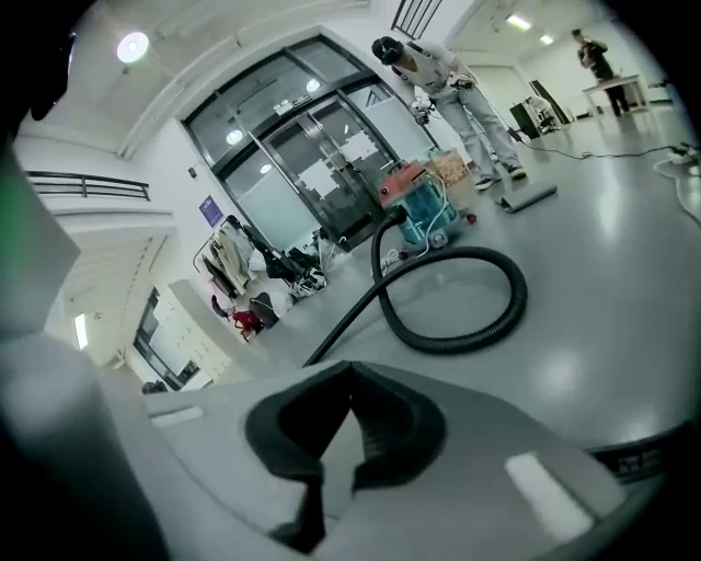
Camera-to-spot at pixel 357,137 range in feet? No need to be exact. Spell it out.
seven feet
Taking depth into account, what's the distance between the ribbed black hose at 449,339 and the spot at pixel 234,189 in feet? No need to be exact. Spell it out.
eleven feet
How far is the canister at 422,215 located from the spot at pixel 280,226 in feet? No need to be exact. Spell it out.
eight feet
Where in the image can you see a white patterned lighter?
no white patterned lighter in view
